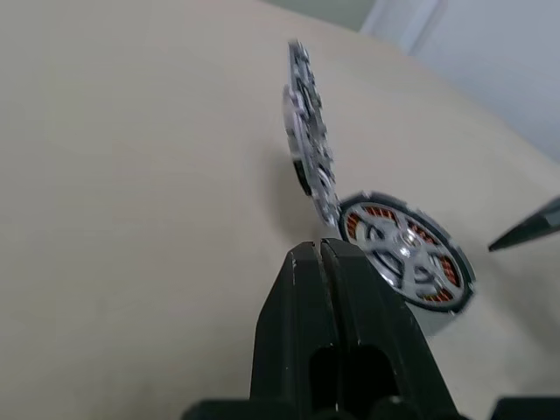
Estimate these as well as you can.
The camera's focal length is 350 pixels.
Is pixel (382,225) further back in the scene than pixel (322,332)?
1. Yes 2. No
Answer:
1. Yes
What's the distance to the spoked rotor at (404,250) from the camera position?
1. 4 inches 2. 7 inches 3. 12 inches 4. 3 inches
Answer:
2. 7 inches
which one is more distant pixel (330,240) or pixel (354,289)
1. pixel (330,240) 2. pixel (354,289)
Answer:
1. pixel (330,240)
